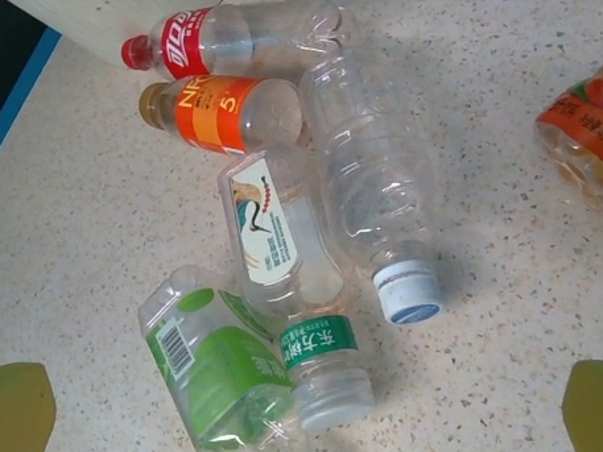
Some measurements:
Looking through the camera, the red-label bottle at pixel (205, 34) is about 15.2 inches away.
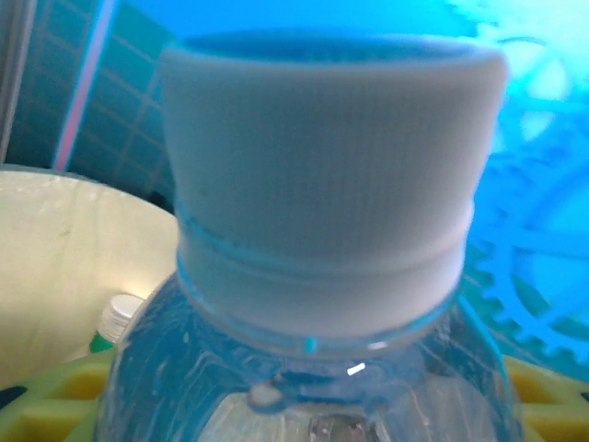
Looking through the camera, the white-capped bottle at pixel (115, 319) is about 12.2 inches away.
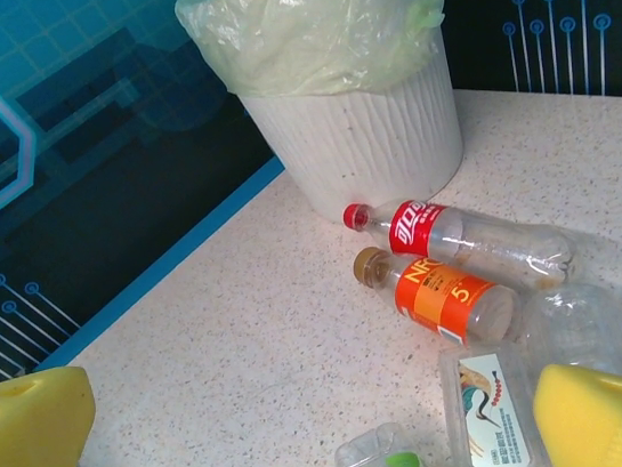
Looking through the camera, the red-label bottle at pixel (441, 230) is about 16.2 inches away.
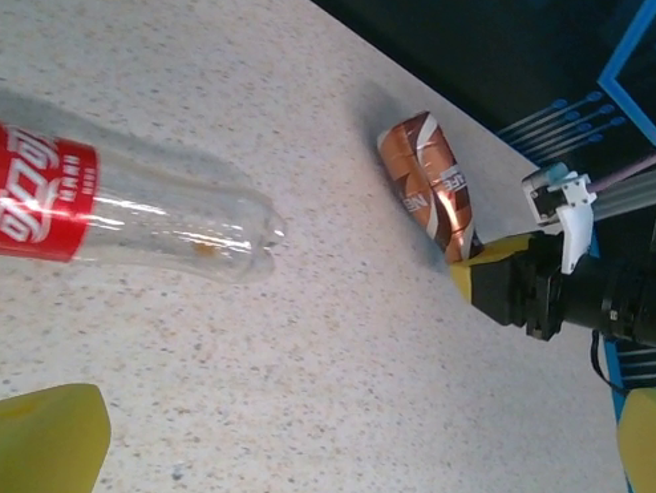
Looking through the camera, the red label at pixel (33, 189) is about 9.1 inches away.
